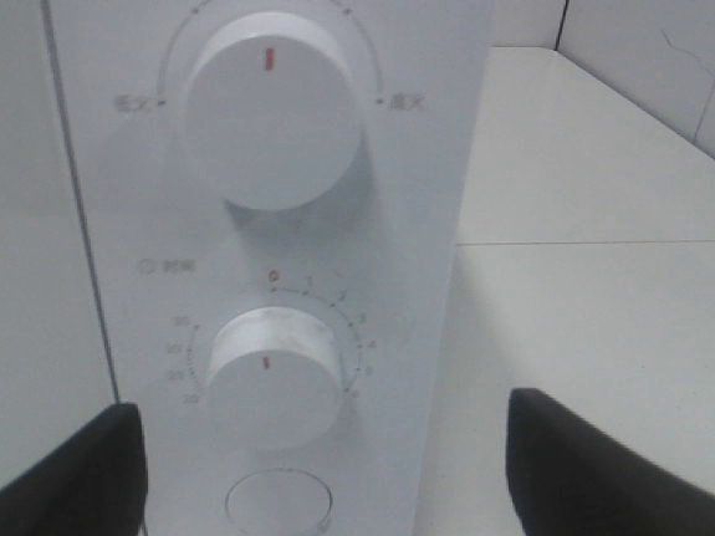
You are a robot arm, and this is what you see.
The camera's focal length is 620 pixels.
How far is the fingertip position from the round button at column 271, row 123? 7.1 centimeters
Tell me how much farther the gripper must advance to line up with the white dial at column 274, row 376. 4.4 centimeters
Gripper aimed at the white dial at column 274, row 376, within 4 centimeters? yes
